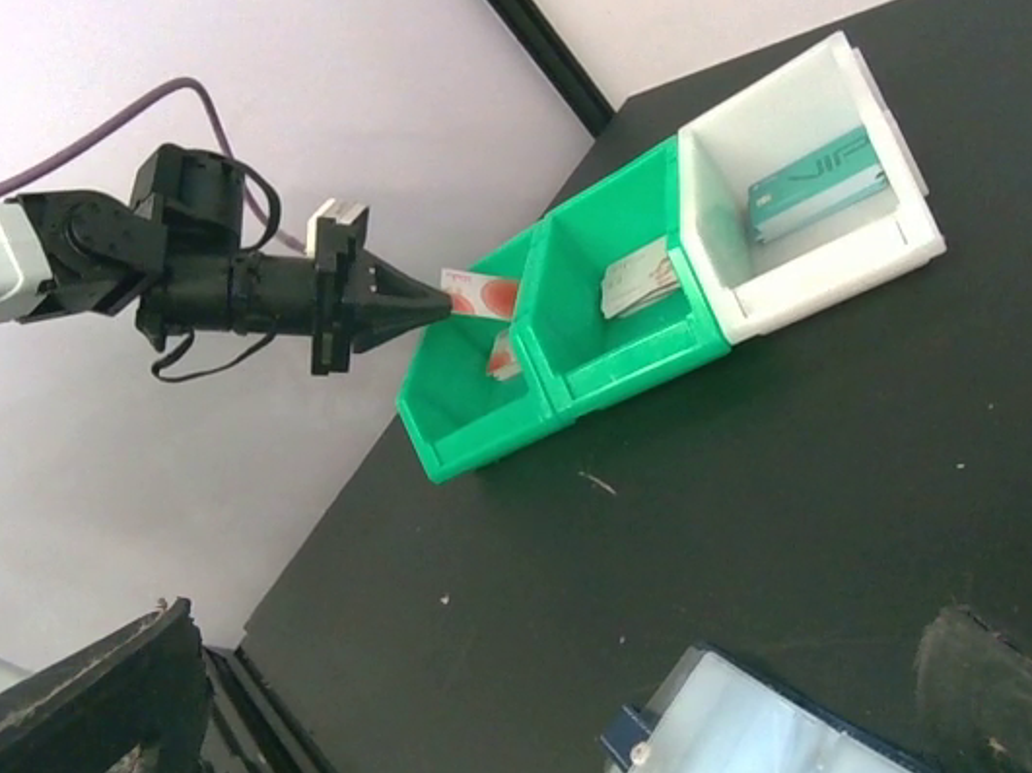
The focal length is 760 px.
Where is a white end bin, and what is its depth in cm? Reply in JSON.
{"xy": [762, 286], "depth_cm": 41.6}
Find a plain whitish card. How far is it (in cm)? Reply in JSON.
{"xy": [640, 278], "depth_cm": 56.6}
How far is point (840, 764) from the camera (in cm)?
27.5
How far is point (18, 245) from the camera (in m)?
0.420
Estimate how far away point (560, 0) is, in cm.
83.4
